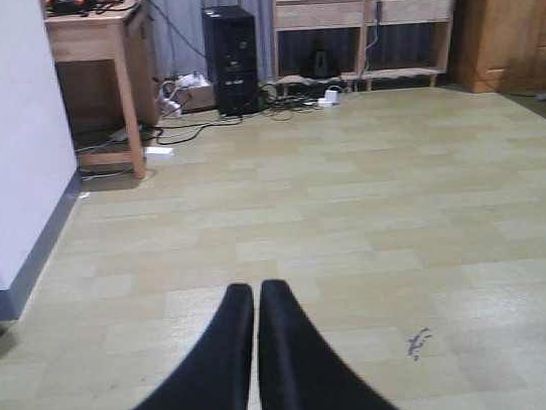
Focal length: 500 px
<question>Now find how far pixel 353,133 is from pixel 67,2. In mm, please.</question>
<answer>approx 1545 mm</answer>
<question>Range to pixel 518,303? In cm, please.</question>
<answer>Roughly 149.4 cm.</answer>
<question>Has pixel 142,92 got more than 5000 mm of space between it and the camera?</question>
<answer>No</answer>
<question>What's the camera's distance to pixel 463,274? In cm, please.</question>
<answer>Depth: 161.9 cm.</answer>
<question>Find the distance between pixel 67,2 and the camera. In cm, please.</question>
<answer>Somewhere near 203.0 cm.</answer>
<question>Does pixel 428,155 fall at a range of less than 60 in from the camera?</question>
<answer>No</answer>
